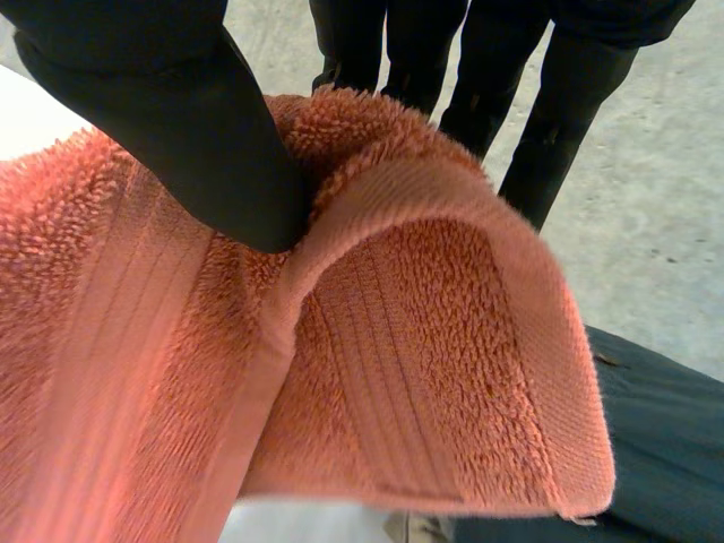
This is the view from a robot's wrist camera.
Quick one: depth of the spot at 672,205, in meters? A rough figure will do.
0.55 m
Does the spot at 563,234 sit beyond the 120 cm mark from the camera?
no
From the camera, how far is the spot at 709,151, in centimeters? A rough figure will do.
52 cm
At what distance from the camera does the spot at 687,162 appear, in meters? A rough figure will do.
0.53 m
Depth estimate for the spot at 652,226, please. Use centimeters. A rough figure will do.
56 cm
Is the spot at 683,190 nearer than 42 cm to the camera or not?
no
